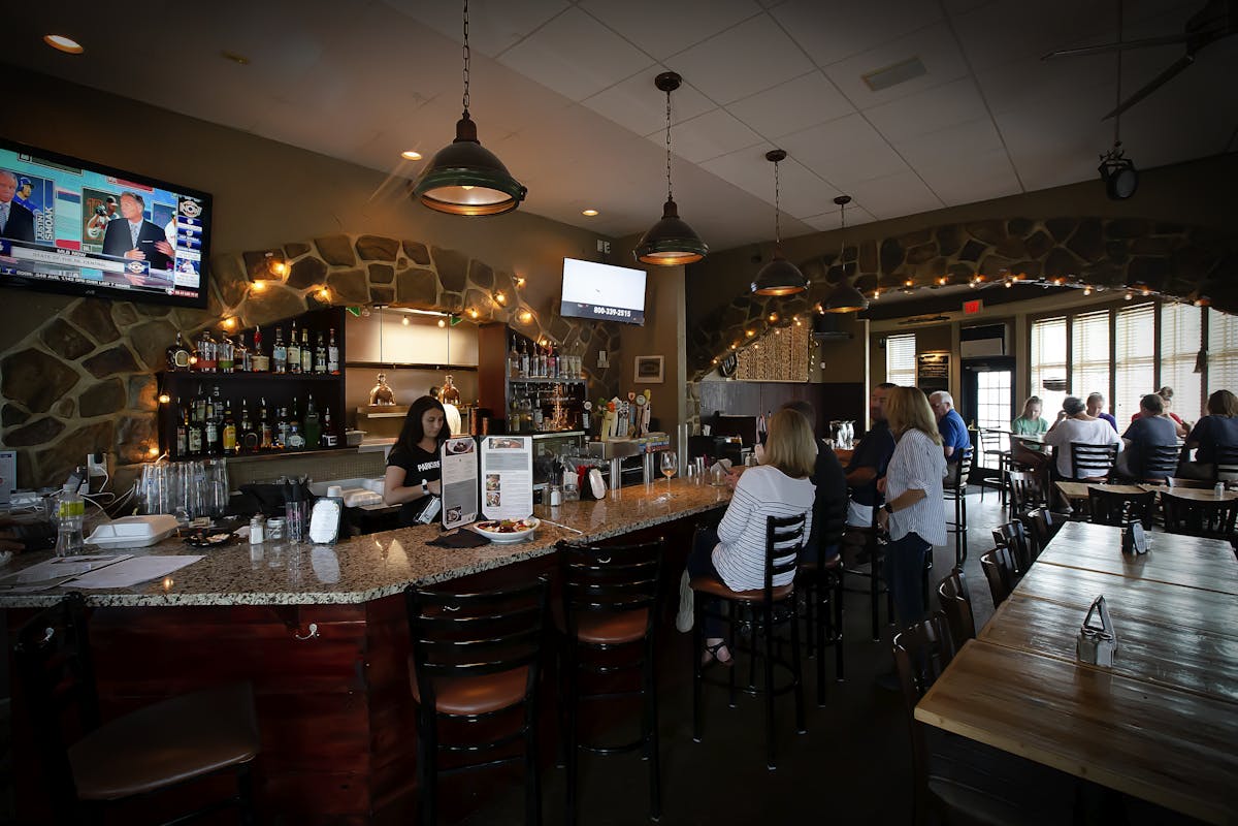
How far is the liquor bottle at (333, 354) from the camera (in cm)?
490.6
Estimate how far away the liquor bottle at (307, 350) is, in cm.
476.2
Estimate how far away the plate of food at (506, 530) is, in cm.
264.1
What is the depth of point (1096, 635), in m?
1.808
